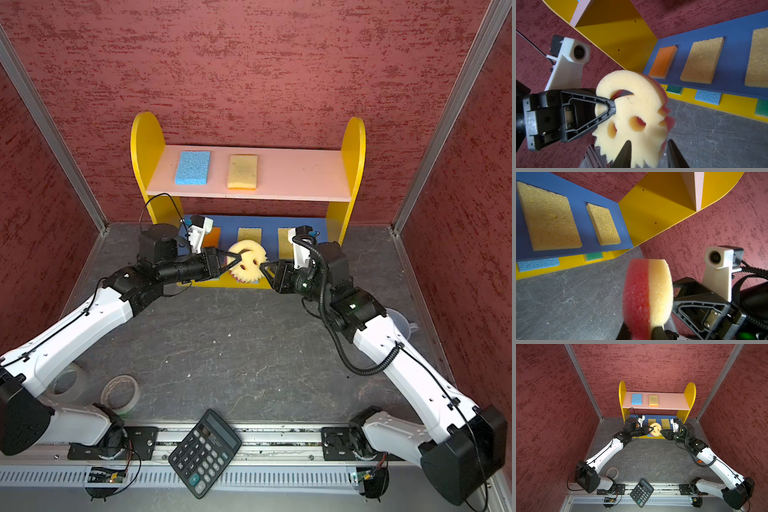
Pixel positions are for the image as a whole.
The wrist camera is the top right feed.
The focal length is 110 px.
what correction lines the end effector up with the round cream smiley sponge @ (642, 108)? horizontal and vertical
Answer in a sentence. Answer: Getting the TCP in line with the round cream smiley sponge @ (642, 108) takes 4mm to the left and 19mm up.
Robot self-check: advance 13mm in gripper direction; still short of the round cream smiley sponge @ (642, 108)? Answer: Yes.
